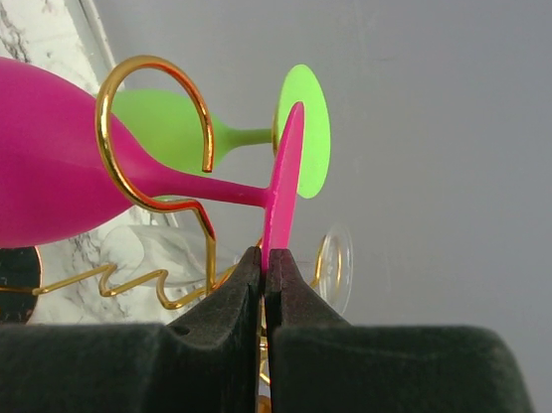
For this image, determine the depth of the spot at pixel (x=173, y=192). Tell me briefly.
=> It's roughly 6.1 inches from the lens.
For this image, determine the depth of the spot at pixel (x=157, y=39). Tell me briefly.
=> It's roughly 18.0 inches from the lens.
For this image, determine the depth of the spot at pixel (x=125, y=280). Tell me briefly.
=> It's roughly 19.5 inches from the lens.
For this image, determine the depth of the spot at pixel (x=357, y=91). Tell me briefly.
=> It's roughly 15.6 inches from the lens.
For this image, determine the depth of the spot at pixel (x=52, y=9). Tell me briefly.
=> It's roughly 16.2 inches from the lens.
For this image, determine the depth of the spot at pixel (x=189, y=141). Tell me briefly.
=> It's roughly 9.5 inches from the lens.
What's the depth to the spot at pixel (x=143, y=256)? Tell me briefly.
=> 20.6 inches or so.
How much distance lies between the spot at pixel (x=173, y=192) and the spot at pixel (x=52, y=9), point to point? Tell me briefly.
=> About 15.1 inches.
